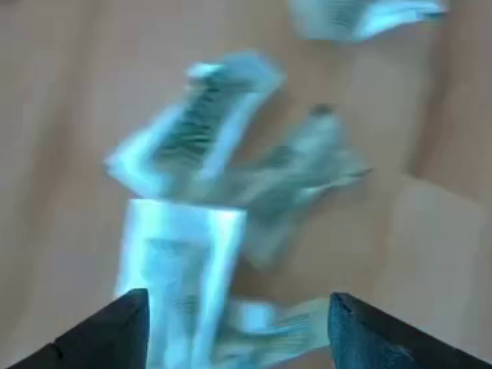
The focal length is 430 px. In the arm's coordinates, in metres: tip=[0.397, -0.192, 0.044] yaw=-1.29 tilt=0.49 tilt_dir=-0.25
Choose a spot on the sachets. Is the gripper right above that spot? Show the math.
Sachets: pixel (182, 284)
Where the gripper would land: (212, 306)
Gap right in the image ≈ -0.009 m
Gap up in the image ≈ 0.007 m
Image right, in the arm's axes = (cos(yaw), sin(yaw)) = (cos(-1.29), sin(-1.29)) = (0.277, -0.961)
Image up, in the arm's axes = (-sin(yaw), cos(yaw)) = (0.961, 0.277)
Move = gap right × image right + gap up × image up = -0.009 × (0.277, -0.961) + 0.007 × (0.961, 0.277) = (0.004, 0.011) m
Goal = tip + move = (0.397, -0.192) + (0.004, 0.011) = (0.401, -0.181) m
Distance to move = √(0.004² + 0.011²) = 0.012 m
Lined up (within 0.02 m)? 0.012 < 0.02, so yes
